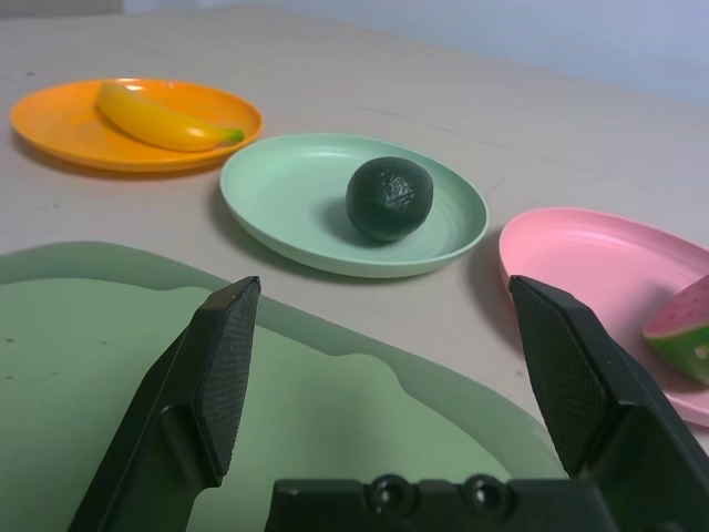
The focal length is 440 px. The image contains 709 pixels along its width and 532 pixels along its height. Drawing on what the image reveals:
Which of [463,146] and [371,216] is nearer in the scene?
[371,216]

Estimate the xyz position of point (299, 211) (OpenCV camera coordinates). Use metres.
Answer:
(-0.035, -0.038, 0.311)

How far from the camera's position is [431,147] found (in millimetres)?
451

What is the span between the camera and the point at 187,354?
0.294 feet

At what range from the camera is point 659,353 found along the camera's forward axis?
233 millimetres

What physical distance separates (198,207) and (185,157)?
0.177 feet

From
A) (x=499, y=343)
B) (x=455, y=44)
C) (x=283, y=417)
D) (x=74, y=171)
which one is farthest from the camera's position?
(x=455, y=44)

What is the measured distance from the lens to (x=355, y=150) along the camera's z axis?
0.390 meters

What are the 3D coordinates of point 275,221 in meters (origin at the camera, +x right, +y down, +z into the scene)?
(-0.050, -0.029, 0.297)

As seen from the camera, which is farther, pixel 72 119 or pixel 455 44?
pixel 455 44

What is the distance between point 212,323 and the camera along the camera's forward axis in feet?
0.321

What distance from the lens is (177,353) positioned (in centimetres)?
9.0

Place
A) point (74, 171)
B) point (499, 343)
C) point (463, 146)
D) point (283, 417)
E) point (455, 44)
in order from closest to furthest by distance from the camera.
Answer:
point (283, 417) → point (499, 343) → point (74, 171) → point (463, 146) → point (455, 44)

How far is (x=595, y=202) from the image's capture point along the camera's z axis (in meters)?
0.394

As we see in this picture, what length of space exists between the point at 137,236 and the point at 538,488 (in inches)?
10.51

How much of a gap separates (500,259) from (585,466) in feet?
0.624

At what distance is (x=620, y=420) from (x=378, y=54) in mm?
760

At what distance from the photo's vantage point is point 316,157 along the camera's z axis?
38.0 cm

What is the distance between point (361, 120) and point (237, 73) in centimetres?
19.5

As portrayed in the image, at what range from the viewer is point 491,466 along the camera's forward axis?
174 mm

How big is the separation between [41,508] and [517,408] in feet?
0.614

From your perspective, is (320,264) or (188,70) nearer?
(320,264)

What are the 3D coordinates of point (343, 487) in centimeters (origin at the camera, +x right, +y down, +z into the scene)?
(-0.1, 3.2, 6.3)
